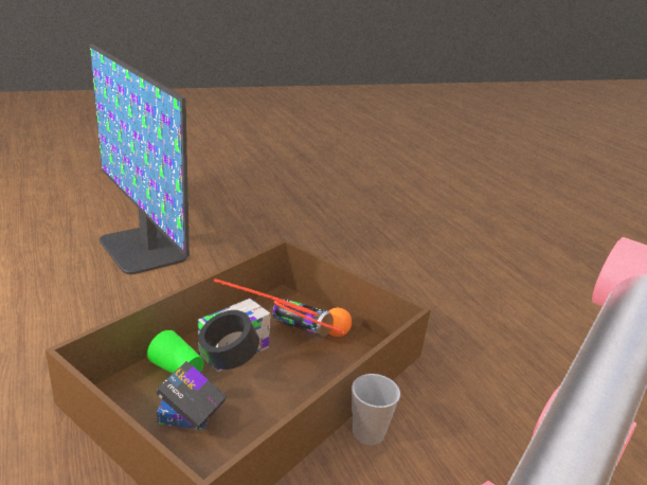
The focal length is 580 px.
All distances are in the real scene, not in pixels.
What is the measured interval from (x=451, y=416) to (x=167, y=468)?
53.7cm

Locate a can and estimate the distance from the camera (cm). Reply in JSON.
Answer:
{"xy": [304, 322], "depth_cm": 120.4}

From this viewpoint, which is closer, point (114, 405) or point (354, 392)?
point (114, 405)

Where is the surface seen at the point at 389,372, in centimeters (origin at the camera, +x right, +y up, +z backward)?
(12.7, -25.2, -112.4)

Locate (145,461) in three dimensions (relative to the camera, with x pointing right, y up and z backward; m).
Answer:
(-0.261, -0.321, -0.840)

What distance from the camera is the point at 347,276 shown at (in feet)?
4.207

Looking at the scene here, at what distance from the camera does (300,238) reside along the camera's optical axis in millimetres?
1658

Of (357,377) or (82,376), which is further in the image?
(357,377)

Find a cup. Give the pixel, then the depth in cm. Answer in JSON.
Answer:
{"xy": [173, 352], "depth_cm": 107.1}

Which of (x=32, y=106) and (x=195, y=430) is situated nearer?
(x=195, y=430)

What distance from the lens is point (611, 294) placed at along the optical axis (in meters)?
0.694

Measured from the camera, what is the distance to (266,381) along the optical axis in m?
1.113

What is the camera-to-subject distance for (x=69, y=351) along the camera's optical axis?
38.86 inches

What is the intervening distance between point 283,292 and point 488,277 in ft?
1.845

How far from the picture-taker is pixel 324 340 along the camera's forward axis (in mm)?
1245

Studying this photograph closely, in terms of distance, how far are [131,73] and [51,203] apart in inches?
24.72

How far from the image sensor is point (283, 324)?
1.282m

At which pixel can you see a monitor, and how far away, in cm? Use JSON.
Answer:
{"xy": [143, 162], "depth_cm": 135.6}

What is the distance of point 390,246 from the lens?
65.67 inches

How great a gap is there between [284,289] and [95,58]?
2.515 feet
